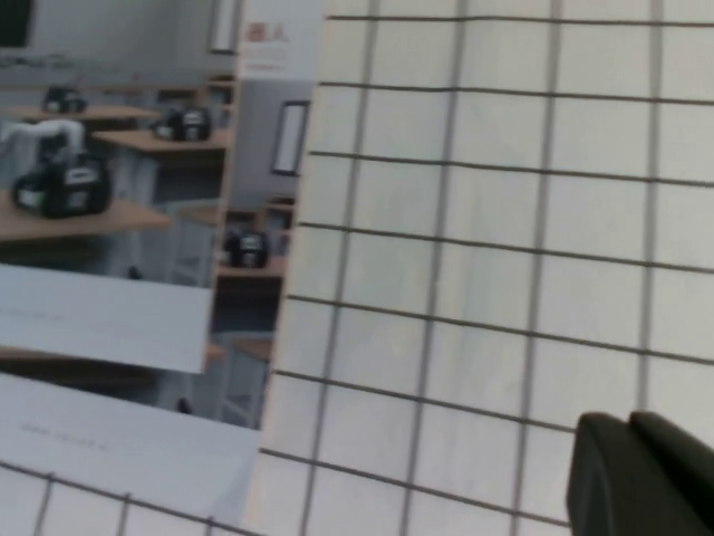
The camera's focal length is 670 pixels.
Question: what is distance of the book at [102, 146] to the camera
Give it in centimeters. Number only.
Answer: 40

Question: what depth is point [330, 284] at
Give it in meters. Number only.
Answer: 0.36

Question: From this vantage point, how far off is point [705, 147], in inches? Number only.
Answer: 13

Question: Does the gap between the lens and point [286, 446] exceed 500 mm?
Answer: No

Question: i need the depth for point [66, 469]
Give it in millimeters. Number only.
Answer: 368

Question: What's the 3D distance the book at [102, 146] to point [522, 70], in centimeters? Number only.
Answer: 24

